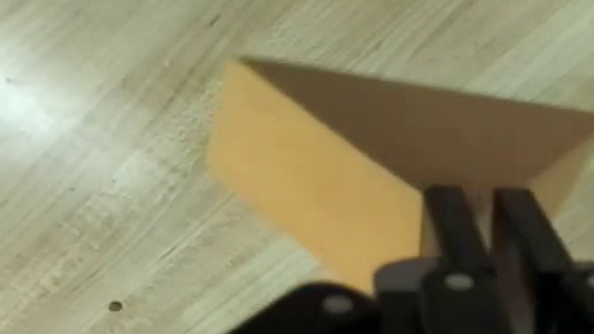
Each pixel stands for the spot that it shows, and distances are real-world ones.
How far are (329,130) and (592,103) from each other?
213 mm

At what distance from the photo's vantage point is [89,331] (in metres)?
0.427

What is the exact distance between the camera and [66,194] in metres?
0.385

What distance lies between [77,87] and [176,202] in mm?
69

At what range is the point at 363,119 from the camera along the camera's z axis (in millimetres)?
202

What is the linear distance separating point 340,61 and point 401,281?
0.225 metres

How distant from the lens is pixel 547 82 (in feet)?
1.187

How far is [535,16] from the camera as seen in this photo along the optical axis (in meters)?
0.346

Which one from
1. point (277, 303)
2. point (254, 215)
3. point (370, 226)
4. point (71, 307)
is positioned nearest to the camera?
point (277, 303)

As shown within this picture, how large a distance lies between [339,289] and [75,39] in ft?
0.836

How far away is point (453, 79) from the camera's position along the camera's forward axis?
1.184ft

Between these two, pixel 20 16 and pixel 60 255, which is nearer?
pixel 20 16

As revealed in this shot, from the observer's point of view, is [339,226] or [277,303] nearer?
[277,303]

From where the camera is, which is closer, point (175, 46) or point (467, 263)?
point (467, 263)

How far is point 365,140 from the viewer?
0.634 feet

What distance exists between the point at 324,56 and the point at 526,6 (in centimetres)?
8.6

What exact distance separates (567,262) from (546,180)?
6.2 centimetres

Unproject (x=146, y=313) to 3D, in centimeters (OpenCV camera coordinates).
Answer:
(-7.4, 7.3, 42.3)

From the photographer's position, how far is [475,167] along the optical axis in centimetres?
18.9

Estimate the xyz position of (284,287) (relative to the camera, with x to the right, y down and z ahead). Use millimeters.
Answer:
(-6, 60, 418)

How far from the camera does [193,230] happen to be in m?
0.397

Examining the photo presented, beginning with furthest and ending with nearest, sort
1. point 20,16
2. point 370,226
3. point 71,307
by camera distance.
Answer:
point 71,307 → point 20,16 → point 370,226

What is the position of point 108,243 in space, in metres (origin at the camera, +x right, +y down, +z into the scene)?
(-0.088, 0.036, 0.400)
